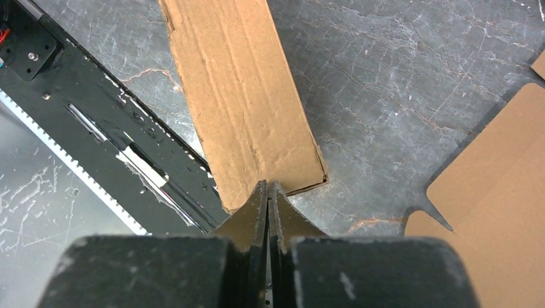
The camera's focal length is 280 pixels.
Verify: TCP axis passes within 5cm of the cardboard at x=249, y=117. yes
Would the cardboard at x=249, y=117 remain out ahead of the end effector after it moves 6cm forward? no
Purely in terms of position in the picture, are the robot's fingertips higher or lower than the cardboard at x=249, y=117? lower
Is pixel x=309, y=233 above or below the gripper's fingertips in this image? below
